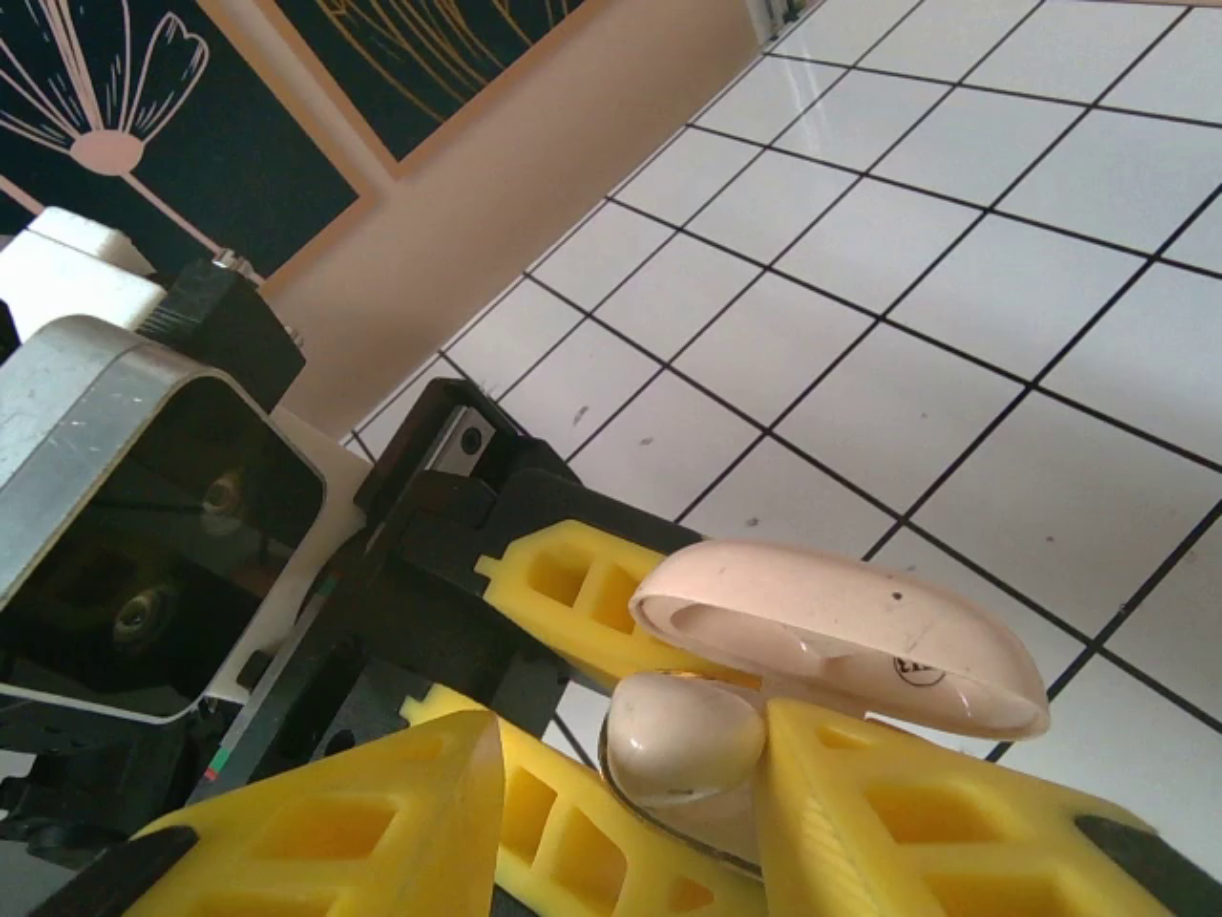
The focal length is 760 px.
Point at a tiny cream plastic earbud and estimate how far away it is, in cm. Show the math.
Location: (684, 740)
Opposite edges: (606, 740), (764, 740)
Span in pixels = 764 − 606 = 158 px
Real span ≈ 1.8 cm
Distance from the camera = focal length × real span ÷ span in pixels = 760 × 1.8 ÷ 158 = 8.7 cm
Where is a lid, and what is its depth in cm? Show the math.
Location: (860, 635)
Opposite edges: (640, 587), (1037, 675)
Span in pixels = √((1037 − 640)² + (675 − 587)²) = 407 px
Real span ≈ 4.9 cm
Distance from the camera = focal length × real span ÷ span in pixels = 760 × 4.9 ÷ 407 = 9.1 cm
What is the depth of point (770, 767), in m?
0.085
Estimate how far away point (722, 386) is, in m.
0.486
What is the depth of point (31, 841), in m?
0.329
